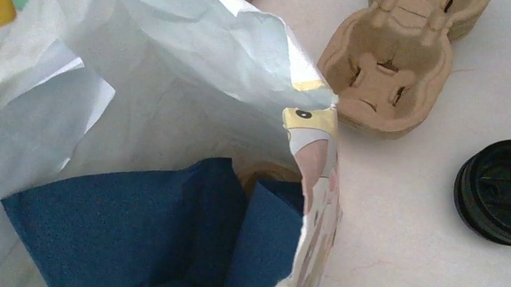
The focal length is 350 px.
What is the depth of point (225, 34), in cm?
13.2
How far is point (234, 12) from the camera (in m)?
0.117
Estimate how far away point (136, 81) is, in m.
0.176
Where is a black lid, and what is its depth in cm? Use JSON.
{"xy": [507, 184], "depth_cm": 30.3}
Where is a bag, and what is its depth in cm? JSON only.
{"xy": [211, 77], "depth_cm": 16.8}
